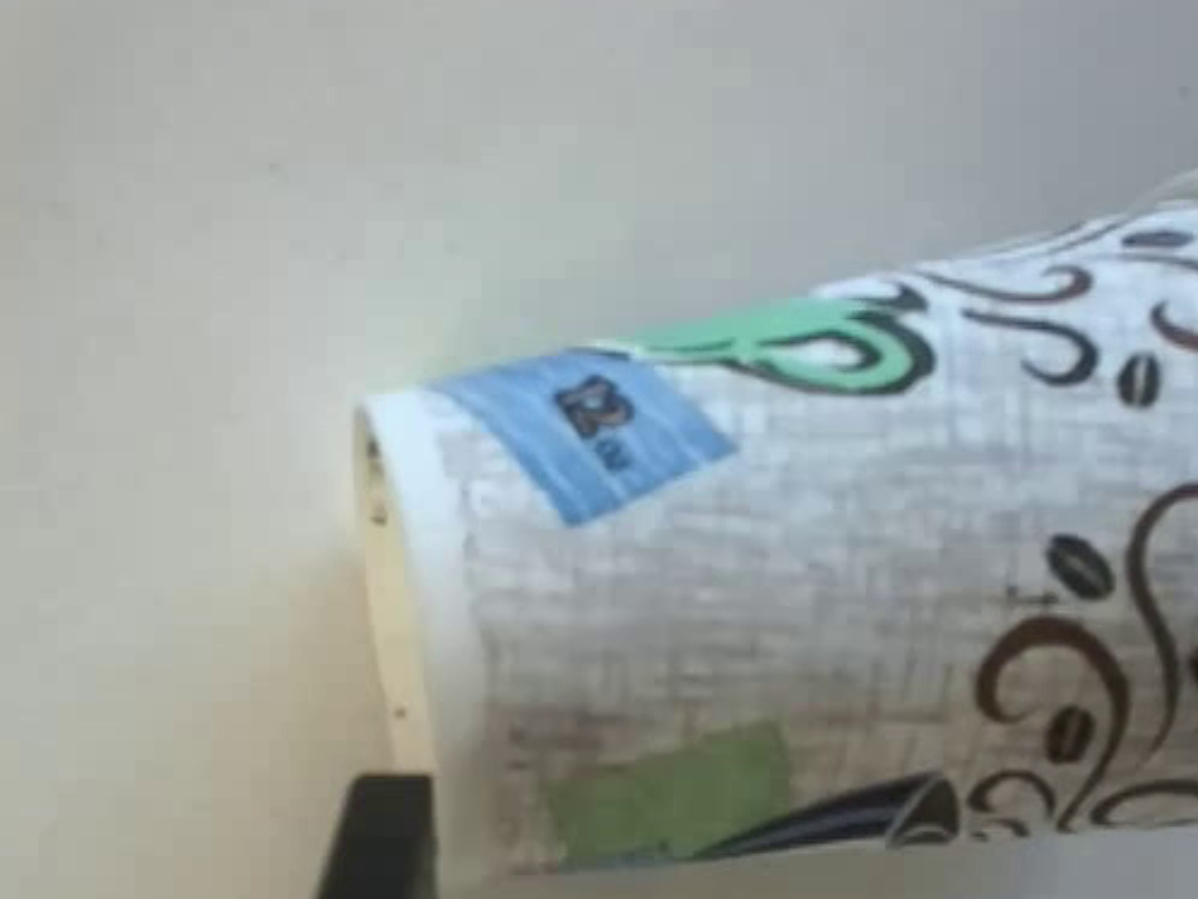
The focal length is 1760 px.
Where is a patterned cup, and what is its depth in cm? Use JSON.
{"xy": [949, 551], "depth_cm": 19.6}
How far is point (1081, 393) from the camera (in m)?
0.201
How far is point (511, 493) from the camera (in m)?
0.194
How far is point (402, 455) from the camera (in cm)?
19.8
